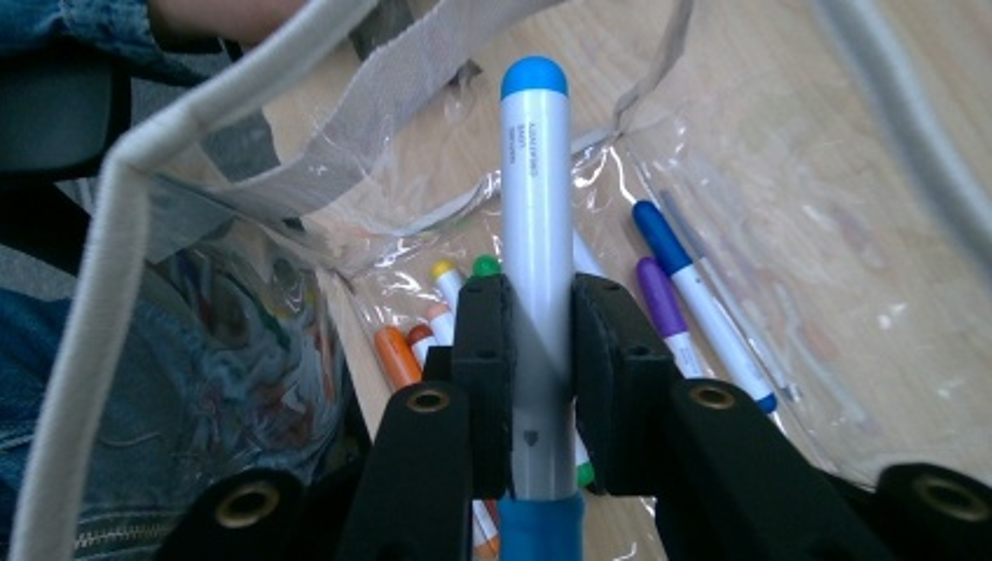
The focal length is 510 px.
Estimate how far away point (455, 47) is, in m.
0.179
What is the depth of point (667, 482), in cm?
7.3
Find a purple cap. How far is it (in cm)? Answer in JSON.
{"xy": [656, 286], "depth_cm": 28.4}
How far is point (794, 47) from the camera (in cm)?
32.9
